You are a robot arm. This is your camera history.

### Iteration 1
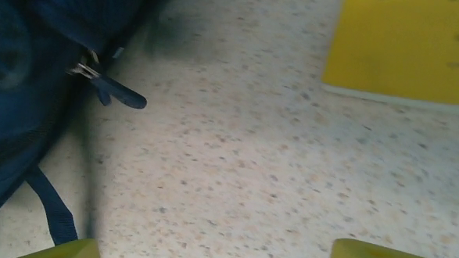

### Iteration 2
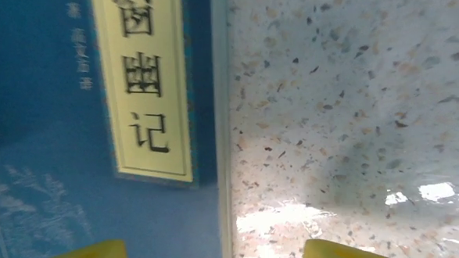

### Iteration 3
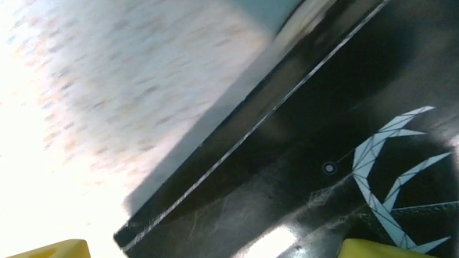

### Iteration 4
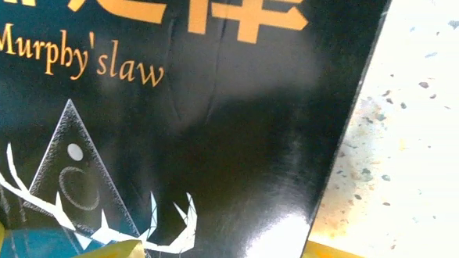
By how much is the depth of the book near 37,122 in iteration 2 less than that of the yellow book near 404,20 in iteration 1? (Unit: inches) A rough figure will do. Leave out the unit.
1
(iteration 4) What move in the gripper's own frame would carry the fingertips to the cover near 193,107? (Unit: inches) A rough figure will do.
left 0, then up 2, then forward 0
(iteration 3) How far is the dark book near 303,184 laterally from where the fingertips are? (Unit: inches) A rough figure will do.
right 1
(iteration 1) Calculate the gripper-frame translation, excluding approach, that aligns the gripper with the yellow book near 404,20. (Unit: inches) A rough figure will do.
right 4, then up 2
